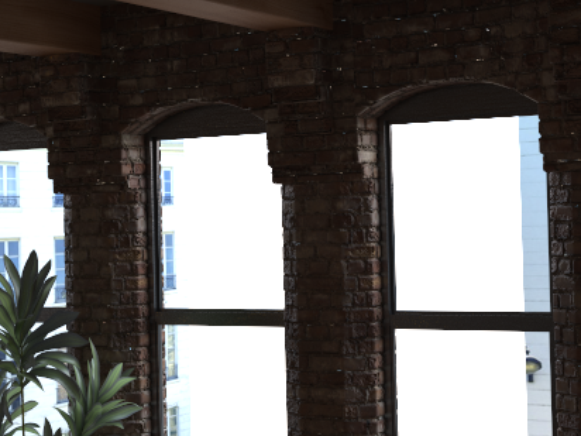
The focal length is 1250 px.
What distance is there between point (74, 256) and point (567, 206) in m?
2.90

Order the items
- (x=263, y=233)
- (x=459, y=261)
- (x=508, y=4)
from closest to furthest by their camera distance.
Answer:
(x=508, y=4) → (x=459, y=261) → (x=263, y=233)

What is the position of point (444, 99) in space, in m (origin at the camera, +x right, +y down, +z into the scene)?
(0.74, -0.57, 5.96)

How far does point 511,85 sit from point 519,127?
11.8 inches

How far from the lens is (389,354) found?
614 cm

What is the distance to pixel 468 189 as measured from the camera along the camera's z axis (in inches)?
234

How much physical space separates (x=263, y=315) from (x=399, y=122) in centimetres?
126

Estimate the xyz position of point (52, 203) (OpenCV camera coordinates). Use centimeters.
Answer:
(-136, -8, 741)

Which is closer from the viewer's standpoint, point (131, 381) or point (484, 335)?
point (484, 335)

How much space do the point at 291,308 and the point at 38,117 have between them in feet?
6.28

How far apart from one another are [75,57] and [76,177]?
0.67m

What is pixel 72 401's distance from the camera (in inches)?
258

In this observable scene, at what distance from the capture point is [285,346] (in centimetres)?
638

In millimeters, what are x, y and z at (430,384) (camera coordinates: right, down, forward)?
(681, 807, 6037)

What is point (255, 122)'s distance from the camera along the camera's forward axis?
657 cm

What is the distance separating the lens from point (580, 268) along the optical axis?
17.8 feet

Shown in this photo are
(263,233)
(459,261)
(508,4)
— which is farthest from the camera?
(263,233)

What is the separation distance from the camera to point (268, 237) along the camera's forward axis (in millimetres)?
6580

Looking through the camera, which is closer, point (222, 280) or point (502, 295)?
point (502, 295)

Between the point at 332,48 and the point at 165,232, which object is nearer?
the point at 332,48

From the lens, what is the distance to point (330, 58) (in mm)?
6065

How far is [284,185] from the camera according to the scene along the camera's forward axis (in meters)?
6.36

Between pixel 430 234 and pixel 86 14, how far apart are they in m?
2.24
